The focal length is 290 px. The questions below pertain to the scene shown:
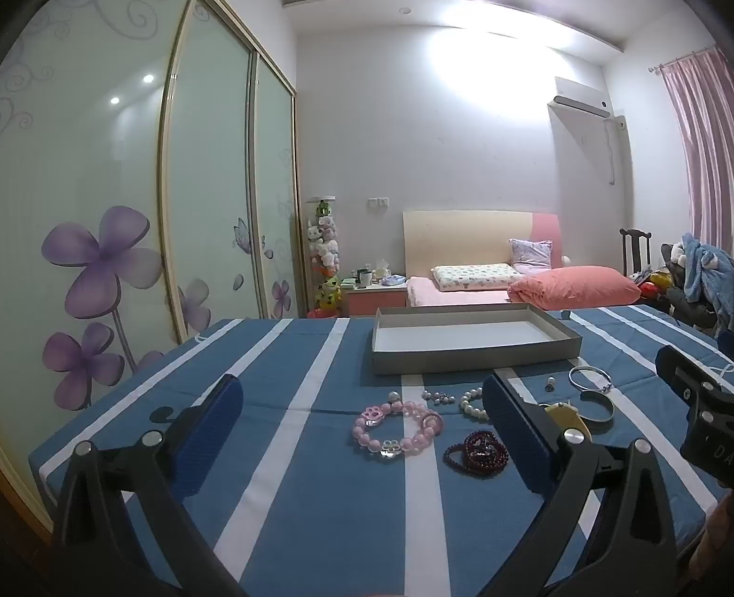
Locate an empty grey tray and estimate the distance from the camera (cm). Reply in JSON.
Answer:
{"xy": [474, 359], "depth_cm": 36.3}

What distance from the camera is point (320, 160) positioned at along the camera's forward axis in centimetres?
226.2

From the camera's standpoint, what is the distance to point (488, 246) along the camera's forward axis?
2.25m

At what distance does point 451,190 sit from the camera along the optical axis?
2.24 metres

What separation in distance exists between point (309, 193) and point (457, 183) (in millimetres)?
1261

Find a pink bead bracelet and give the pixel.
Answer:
(396, 430)

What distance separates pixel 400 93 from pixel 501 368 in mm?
2553

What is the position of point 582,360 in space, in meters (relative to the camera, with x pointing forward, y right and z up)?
(0.345, 0.331, -0.095)

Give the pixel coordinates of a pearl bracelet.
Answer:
[474,404]

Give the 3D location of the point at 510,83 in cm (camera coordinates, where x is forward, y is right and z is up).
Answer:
(192.7, 137.9, 204.4)

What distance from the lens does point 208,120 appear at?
3.304 feet

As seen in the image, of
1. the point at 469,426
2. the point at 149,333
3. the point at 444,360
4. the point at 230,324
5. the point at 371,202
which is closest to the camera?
the point at 469,426

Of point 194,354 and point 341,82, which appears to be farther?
point 341,82

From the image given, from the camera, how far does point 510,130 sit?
205.8 centimetres

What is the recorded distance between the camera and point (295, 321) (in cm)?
62.6

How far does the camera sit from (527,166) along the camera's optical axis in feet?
6.97

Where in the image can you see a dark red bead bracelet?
(478, 451)

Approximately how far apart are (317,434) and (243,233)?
145.6 centimetres

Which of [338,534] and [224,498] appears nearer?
[338,534]

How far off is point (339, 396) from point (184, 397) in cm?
21.4

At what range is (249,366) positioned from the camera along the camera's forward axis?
1.362 ft
